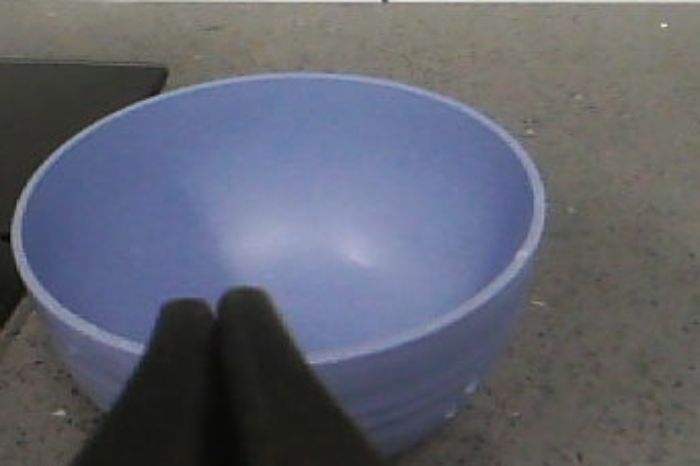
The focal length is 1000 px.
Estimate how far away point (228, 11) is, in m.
0.597
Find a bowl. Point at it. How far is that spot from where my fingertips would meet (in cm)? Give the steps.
Where the fingertips would meet: pixel (225, 368), depth ≈ 11.7 cm
Bowl: pixel (360, 198), depth ≈ 35.4 cm
Ahead = object depth − fingertip depth = 35.4 − 11.7 = 23.7 cm
Right of the fingertips ≈ 4.9 cm
Down from the fingertips ≈ 0.4 cm
Distance = √(ahead² + right² + down²) = √(23.7² + 4.9² + 0.4²) = 24.2 cm
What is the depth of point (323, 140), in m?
0.353
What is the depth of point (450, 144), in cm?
32.7
